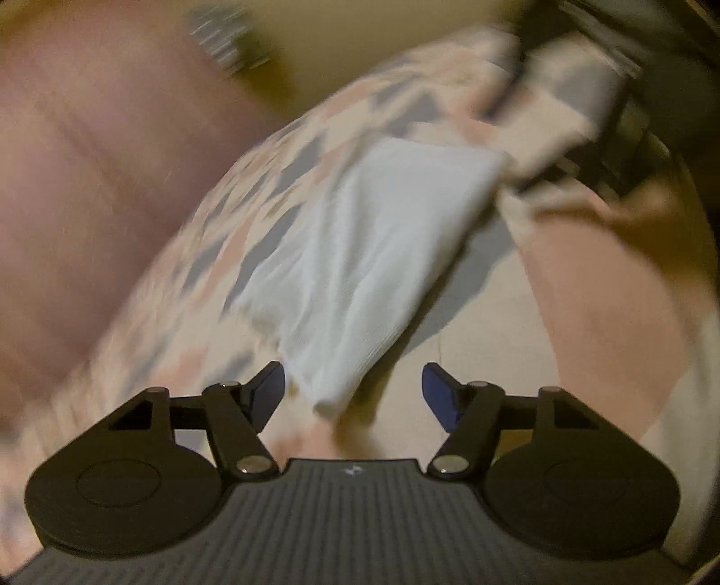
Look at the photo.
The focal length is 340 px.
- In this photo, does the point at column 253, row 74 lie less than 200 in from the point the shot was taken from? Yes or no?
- Yes
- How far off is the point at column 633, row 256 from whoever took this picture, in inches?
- Estimated at 5.0 in.
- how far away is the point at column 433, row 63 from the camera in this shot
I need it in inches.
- I'd say 25.3 in.
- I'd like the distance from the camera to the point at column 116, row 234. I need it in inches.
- I'd estimate 59.8 in.
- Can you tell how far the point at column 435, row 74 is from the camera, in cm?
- Approximately 53.4 cm.
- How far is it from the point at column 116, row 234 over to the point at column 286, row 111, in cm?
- Somewhere around 151.8 cm.
